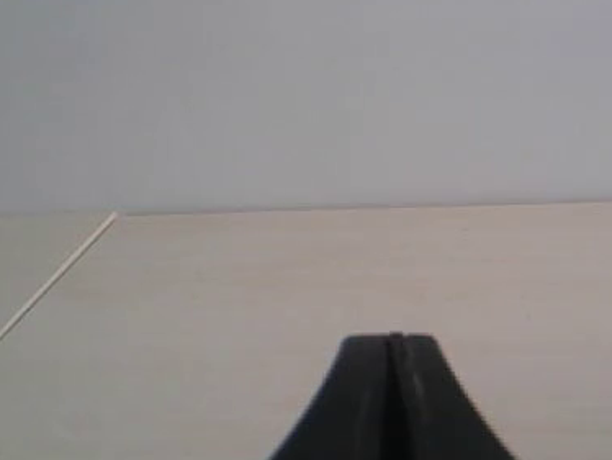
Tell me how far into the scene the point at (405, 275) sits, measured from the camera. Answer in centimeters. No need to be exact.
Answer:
60 centimeters
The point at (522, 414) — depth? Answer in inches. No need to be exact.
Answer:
18 inches
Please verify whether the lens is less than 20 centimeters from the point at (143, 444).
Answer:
No
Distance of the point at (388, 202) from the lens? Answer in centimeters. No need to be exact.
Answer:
71 centimeters
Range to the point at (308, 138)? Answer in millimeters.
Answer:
694 millimeters
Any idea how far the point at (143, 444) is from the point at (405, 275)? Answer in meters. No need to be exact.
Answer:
0.23 meters
